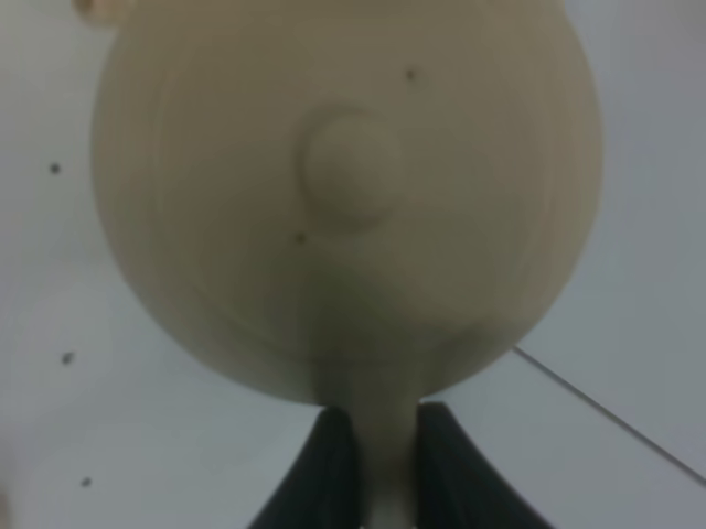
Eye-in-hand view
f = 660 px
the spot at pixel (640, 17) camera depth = 30.8cm
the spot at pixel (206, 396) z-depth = 29.3cm
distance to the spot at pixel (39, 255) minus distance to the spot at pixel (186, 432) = -7.8cm
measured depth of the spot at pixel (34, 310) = 22.4cm
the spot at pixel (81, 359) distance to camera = 24.4cm
